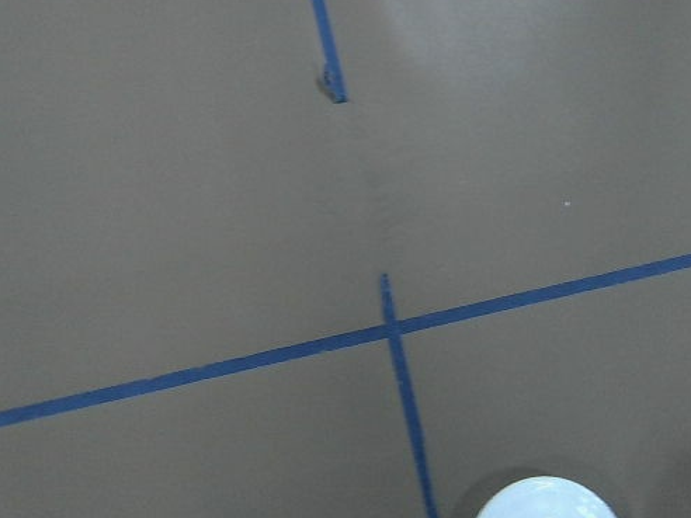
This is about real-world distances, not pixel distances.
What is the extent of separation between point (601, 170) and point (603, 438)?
0.196 m

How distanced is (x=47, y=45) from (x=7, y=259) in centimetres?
16.3

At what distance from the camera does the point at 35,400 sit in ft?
1.424

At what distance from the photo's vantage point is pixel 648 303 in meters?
0.468

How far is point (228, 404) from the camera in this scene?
439mm

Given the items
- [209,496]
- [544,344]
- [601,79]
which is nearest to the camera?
[209,496]

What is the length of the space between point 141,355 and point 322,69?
0.247 m

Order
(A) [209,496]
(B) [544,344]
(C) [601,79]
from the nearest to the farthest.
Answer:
(A) [209,496] → (B) [544,344] → (C) [601,79]

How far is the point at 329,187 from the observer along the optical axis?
18.70 inches

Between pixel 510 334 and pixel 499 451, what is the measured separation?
0.080m

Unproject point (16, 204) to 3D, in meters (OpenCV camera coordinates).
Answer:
(-0.230, -0.038, 0.461)

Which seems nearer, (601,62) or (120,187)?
(120,187)

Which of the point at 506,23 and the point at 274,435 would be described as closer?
the point at 274,435

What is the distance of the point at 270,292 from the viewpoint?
1.496ft

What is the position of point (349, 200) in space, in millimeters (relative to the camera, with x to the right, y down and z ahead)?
(3, -43, 474)

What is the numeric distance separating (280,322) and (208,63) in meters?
0.203

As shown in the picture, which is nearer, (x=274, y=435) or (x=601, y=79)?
(x=274, y=435)

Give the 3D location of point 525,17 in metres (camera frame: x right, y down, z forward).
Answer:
(0.144, -0.192, 0.516)

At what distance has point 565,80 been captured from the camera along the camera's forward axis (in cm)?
50.5

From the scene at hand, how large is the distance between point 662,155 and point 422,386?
25.8cm

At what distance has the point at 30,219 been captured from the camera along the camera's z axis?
460mm

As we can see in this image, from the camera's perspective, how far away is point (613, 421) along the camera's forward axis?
0.449 m

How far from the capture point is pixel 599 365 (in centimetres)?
45.7
